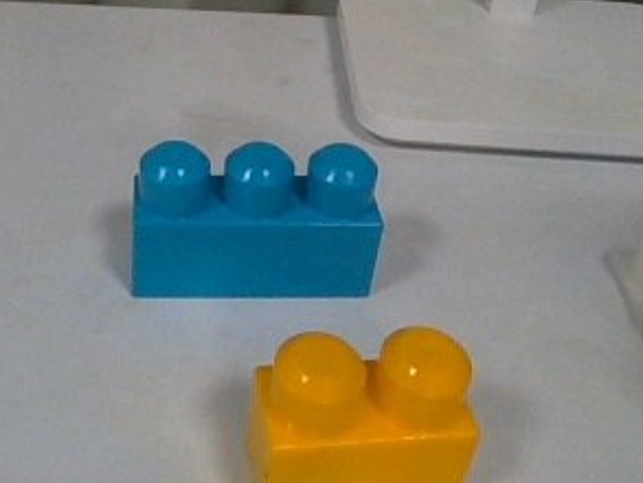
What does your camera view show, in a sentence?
It shows a blue toy block and a yellow toy block on a pale surface, with a flat white piece behind them.
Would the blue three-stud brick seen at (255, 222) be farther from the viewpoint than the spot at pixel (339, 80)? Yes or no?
no
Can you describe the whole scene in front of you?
I see a pale surface with two toy building blocks on it: a blue one with three rounded studs and, nearer the bottom of the view, a yellow one with two rounded studs showing. A flat white piece with a rounded corner sits at the upper right, and part of another pale object shows at the right edge.
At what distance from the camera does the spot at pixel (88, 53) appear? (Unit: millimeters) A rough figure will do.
Its depth is about 508mm.
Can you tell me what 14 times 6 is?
14 times 6 is 84.
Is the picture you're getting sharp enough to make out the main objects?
Yes, it's a little soft and grainy, but the main objects are easy to make out.
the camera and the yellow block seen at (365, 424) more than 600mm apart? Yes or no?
no
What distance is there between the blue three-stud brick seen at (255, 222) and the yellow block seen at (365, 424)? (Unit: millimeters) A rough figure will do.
About 99mm apart.
